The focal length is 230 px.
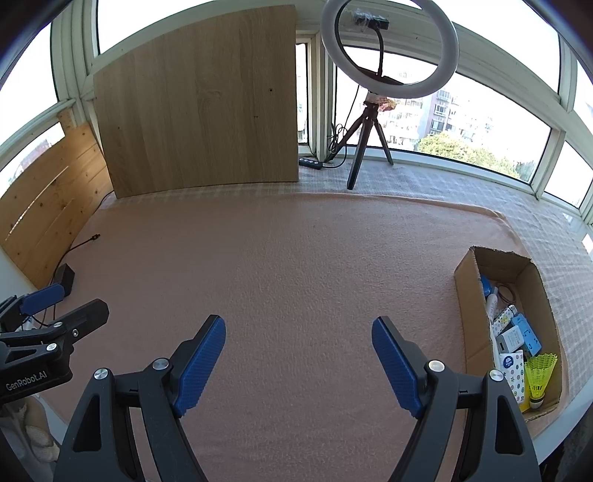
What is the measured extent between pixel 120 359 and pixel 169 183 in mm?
425

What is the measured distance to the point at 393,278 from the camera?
313 millimetres

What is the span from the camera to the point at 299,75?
41.4 centimetres

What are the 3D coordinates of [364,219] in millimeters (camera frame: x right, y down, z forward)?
(118, -67, 395)

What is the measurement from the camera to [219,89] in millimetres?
352

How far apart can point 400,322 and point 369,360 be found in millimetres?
67

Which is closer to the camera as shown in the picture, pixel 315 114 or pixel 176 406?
pixel 176 406

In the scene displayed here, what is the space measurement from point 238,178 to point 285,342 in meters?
0.374

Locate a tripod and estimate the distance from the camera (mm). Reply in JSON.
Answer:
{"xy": [370, 122], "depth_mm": 402}

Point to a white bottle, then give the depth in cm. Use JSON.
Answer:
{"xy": [492, 302], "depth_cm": 24.1}

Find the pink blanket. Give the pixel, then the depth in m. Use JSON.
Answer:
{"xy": [296, 267], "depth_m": 0.331}

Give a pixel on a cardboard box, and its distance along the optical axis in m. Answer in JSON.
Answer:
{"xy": [467, 292], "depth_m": 0.253}

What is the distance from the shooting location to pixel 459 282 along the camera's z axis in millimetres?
286

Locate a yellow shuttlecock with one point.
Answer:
(539, 375)

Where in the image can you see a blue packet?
(528, 335)

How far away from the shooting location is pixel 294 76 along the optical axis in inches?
13.24

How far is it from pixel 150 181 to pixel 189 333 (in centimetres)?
44.0

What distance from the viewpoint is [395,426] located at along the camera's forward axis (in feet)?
0.603

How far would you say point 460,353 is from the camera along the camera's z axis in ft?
0.749

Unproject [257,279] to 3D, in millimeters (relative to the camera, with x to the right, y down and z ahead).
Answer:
(-57, 32, 320)

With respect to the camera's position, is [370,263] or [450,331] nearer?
[450,331]

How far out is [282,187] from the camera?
0.468 metres

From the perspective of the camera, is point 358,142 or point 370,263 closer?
point 370,263
